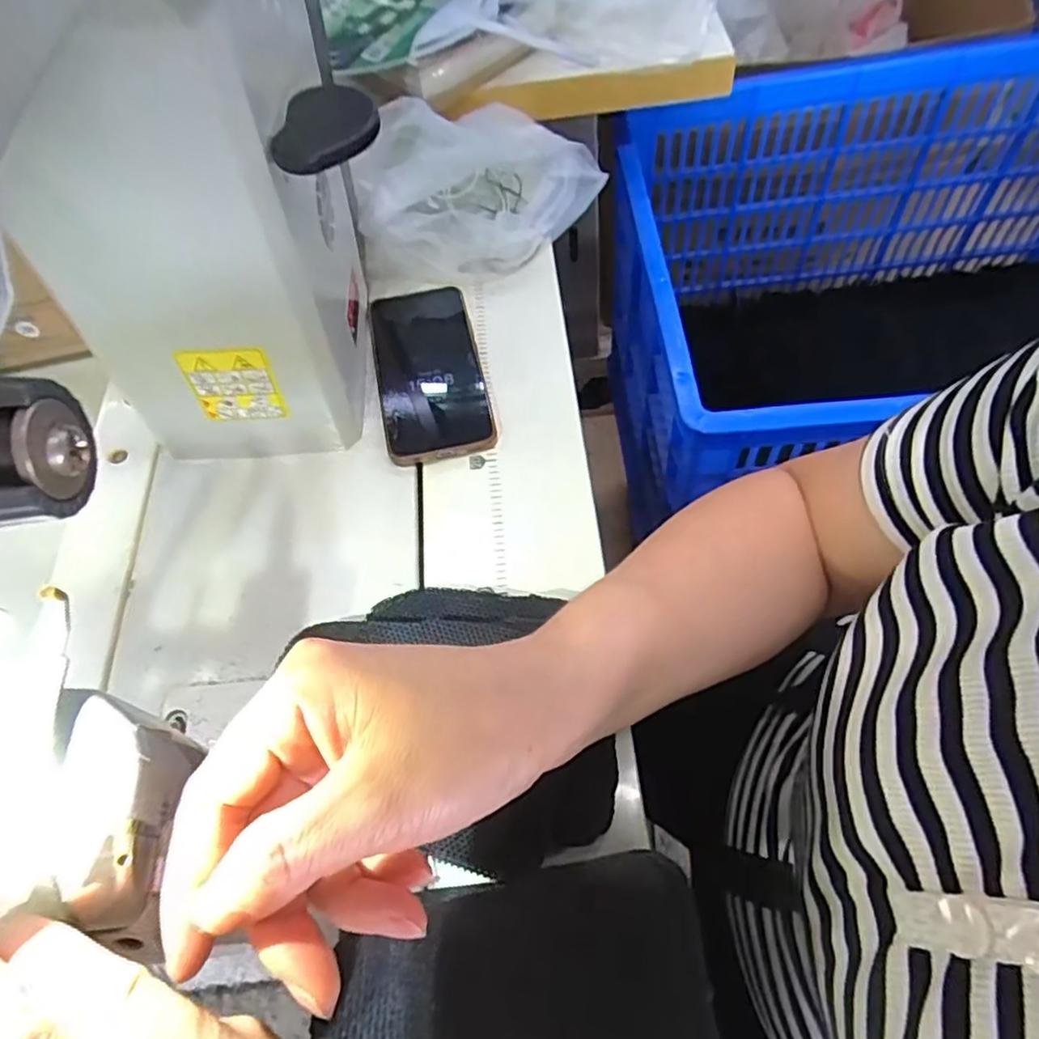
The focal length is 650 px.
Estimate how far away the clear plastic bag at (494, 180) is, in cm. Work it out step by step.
Endpoints: (352, 180), (606, 180)
True size: about 20.8 cm
Size in pixels = 606 - 352 = 254 px
Distance from the camera = focal length * true size / size in pixels = 650 * 20.8 / 254 = 53.2 cm
